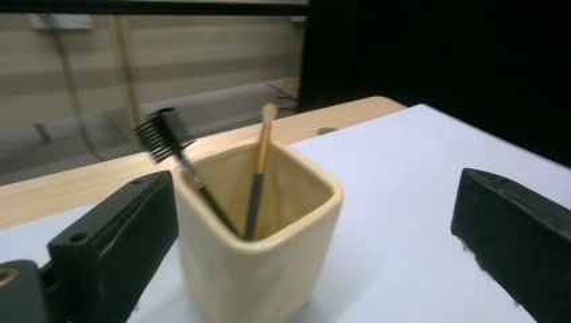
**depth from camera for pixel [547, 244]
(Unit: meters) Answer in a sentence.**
Pixel [547, 244] appears at a camera distance of 0.063 m.

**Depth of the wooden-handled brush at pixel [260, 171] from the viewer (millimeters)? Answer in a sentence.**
In this image, the depth of the wooden-handled brush at pixel [260, 171] is roughly 202 mm.

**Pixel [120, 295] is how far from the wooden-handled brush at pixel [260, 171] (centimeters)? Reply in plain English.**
Straight-line distance, the wooden-handled brush at pixel [260, 171] to pixel [120, 295]: 14.2 cm.

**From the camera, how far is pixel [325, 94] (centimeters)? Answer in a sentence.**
In camera coordinates, pixel [325, 94] has a depth of 150.6 cm.

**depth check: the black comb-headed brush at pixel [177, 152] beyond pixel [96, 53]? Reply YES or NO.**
NO

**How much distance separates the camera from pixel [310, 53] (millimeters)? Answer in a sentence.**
Pixel [310, 53] lies at roughly 1324 mm from the camera.

